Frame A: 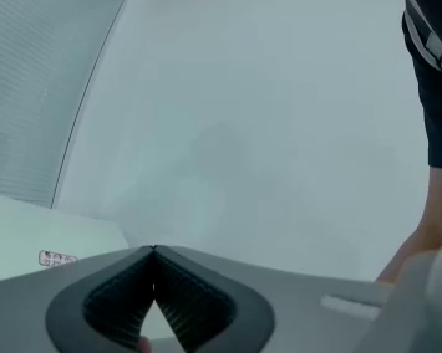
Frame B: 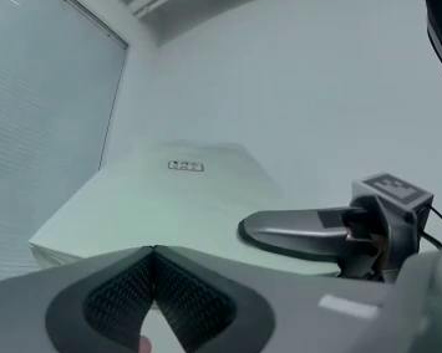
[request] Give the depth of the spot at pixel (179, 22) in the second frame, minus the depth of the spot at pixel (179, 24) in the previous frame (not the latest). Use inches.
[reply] 17.0 in
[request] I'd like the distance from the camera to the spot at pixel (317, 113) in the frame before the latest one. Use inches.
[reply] 27.9 in
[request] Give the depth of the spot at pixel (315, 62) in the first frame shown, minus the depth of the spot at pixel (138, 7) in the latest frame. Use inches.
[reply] -11.0 in
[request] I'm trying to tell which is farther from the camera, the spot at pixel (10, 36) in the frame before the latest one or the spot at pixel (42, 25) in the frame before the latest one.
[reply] the spot at pixel (42, 25) in the frame before the latest one
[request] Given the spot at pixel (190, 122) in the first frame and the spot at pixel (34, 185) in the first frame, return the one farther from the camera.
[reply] the spot at pixel (190, 122) in the first frame
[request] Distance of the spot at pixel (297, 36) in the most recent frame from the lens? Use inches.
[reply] 34.7 in
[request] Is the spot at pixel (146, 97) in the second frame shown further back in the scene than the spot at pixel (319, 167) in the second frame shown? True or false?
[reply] true
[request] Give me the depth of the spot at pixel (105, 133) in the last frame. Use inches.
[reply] 33.4 in
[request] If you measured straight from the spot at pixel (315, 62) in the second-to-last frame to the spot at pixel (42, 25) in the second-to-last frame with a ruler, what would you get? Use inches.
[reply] 41.7 in
